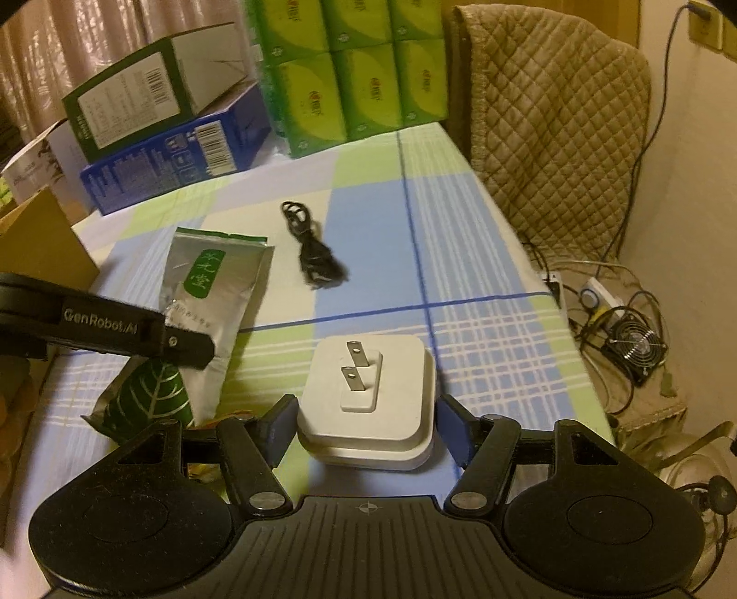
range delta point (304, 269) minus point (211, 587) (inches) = 9
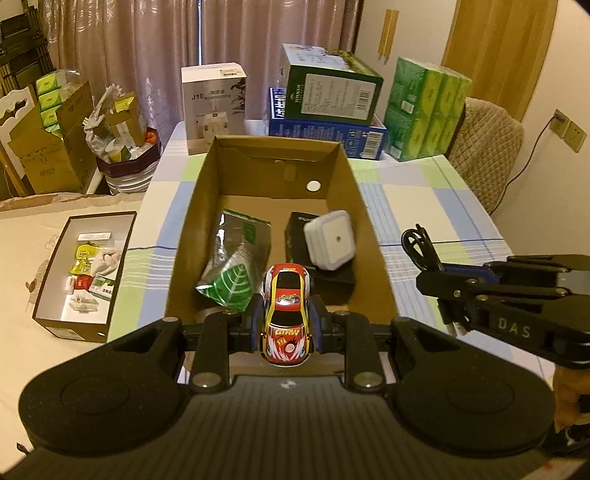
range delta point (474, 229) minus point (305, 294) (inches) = 15
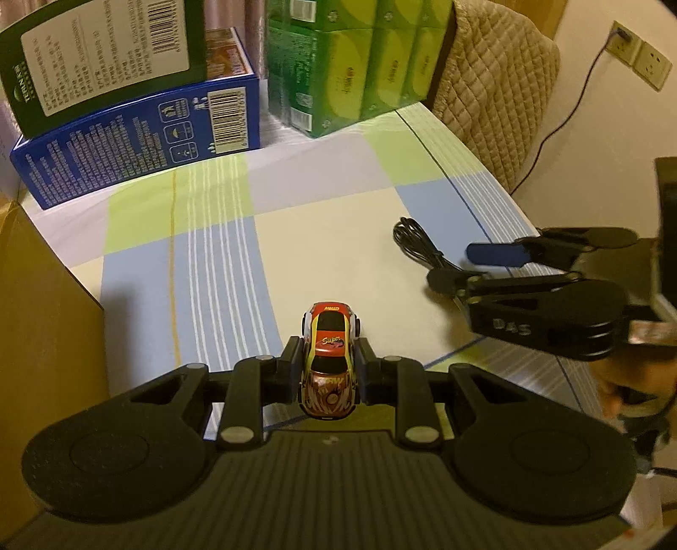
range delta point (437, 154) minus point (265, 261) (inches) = 4
